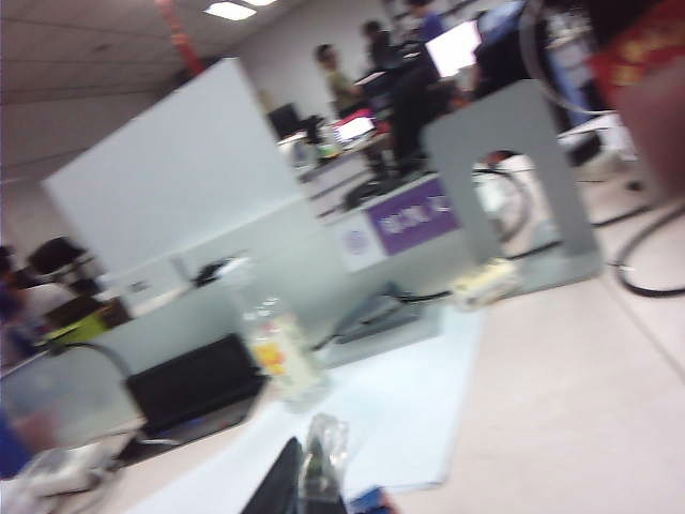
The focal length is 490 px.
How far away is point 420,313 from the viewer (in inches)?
26.80

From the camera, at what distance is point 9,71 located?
462.5 cm

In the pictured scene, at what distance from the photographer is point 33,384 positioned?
88.9cm

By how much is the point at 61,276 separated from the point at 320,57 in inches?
150.94

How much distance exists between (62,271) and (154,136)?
1.913 m

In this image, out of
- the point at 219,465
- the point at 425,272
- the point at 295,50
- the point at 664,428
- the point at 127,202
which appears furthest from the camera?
the point at 295,50

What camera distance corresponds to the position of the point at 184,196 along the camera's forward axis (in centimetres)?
90.9

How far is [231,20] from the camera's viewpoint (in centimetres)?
565.9

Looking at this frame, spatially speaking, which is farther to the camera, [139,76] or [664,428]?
[139,76]

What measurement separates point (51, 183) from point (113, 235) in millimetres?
165

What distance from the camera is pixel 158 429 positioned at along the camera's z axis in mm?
772

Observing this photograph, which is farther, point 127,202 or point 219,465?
point 127,202

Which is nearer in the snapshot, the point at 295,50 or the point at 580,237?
the point at 580,237

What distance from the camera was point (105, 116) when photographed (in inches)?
225.92

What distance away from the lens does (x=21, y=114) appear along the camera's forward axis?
5042mm

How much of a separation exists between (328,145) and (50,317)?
368.4 cm

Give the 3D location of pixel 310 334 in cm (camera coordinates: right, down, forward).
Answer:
(-6.1, 12.8, 78.4)

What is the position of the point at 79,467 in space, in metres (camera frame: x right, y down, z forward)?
(-0.378, 0.298, 0.687)

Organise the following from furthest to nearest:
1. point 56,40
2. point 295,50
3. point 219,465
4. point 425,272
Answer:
point 295,50
point 56,40
point 425,272
point 219,465

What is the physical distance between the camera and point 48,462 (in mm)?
717

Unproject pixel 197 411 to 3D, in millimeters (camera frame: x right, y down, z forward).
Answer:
(-236, 244, 762)

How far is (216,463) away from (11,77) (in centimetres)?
555.4
